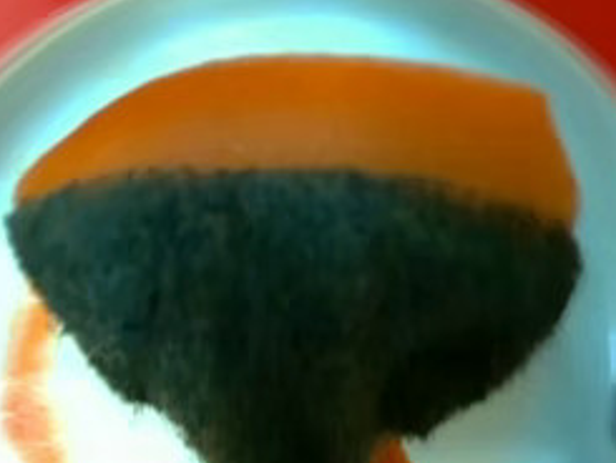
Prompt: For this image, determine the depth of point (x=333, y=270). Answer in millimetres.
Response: roughly 74 millimetres

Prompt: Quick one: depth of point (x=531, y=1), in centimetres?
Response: roughly 19 centimetres

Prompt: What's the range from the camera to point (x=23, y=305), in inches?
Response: roughly 7 inches

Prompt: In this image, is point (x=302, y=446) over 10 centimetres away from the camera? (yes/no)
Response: no

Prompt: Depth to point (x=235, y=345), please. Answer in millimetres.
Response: roughly 72 millimetres

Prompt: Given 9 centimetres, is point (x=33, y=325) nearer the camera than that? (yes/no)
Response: no

